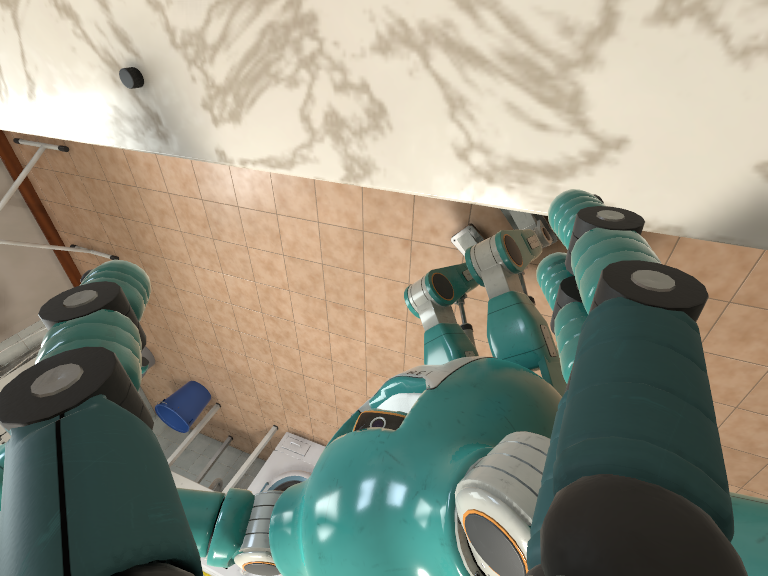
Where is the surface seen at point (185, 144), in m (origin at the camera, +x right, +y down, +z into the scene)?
(-0.257, -0.186, 0.490)

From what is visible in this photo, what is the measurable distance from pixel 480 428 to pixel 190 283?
6.646ft

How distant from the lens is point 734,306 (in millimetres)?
1133

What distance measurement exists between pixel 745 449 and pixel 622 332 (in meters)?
1.93

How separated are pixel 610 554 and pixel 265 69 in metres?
0.46

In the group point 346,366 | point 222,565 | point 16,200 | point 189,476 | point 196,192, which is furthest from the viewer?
point 189,476

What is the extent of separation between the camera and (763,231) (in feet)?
1.03

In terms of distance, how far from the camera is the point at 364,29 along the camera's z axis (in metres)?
0.34

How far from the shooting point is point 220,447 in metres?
2.94

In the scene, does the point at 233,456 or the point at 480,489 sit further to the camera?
the point at 233,456

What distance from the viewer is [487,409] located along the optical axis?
0.51m

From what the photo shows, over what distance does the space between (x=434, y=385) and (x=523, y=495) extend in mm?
254

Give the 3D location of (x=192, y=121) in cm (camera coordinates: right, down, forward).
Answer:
(-23.6, -20.5, 46.6)

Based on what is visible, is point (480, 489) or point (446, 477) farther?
point (446, 477)

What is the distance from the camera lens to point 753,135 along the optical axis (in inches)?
11.14

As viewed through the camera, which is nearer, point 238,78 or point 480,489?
point 480,489

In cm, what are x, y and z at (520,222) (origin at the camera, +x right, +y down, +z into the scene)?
(43.0, -20.6, 119.1)

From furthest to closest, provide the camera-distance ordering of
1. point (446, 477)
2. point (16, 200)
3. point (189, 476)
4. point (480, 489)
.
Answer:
1. point (189, 476)
2. point (16, 200)
3. point (446, 477)
4. point (480, 489)

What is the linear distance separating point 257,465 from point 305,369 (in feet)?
4.59

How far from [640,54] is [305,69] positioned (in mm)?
291

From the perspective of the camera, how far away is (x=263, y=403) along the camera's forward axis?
2.54 m

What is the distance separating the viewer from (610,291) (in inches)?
2.84

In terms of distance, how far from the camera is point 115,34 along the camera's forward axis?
44.0cm
